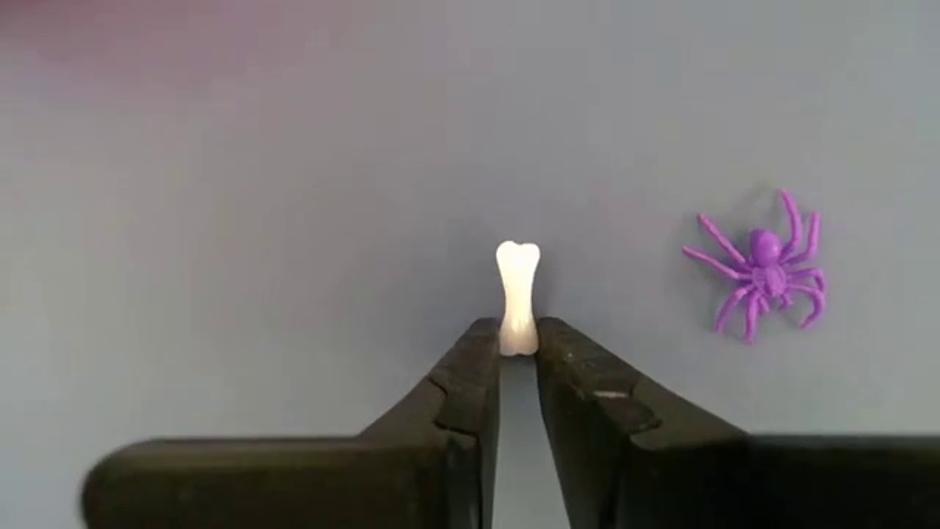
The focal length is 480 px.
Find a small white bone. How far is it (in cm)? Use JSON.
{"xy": [517, 297], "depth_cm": 10.9}
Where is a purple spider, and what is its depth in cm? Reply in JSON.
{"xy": [763, 275], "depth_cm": 10.6}
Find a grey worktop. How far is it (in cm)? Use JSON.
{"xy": [265, 191], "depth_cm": 11.0}
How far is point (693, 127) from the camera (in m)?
0.106
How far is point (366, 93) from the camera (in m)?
0.108
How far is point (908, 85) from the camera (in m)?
0.104
